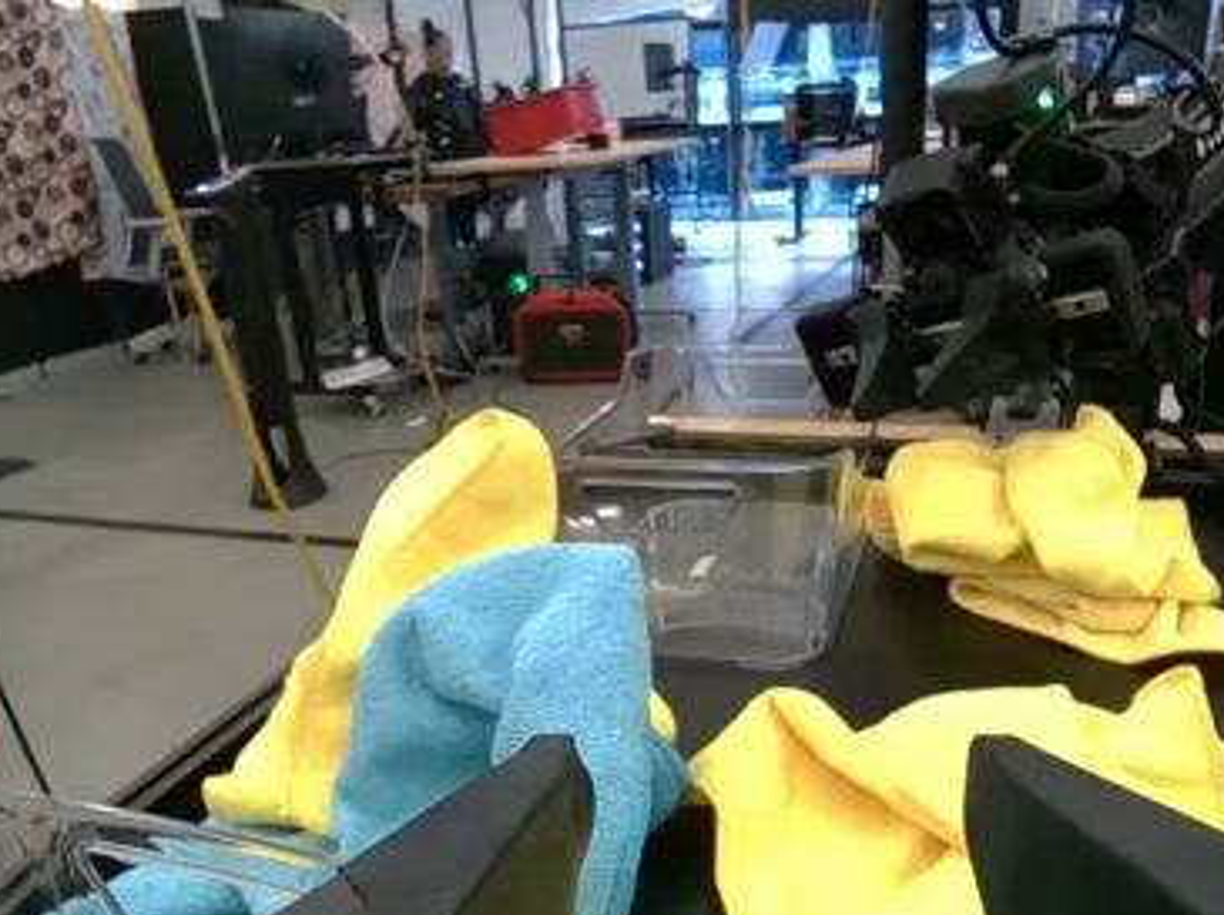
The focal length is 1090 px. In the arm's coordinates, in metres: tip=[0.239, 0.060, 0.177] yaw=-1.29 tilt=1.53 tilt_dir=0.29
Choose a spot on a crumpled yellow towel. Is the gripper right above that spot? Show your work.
Crumpled yellow towel: pixel (1044, 541)
Spot straight below the gripper: below the image
Gap right in the image: about 0.151 m
Gap up in the image: about 0.387 m
Image right, in the arm's axes = (cos(yaw), sin(yaw)) = (cos(-1.29), sin(-1.29)) = (0.277, -0.961)
Image up, in the arm's axes = (-sin(yaw), cos(yaw)) = (0.961, 0.277)
Move = gap right * image right + gap up * image up = 0.151 * (0.277, -0.961) + 0.387 * (0.961, 0.277) = (0.414, -0.038) m
New position = tip + move = (0.239, 0.060) + (0.414, -0.038) = (0.653, 0.022) m
Distance to move = sqrt(0.414^2 + (-0.038)^2) = 0.416 m
Lined up (within 0.02 m)? 0.416 >= 0.02, so no
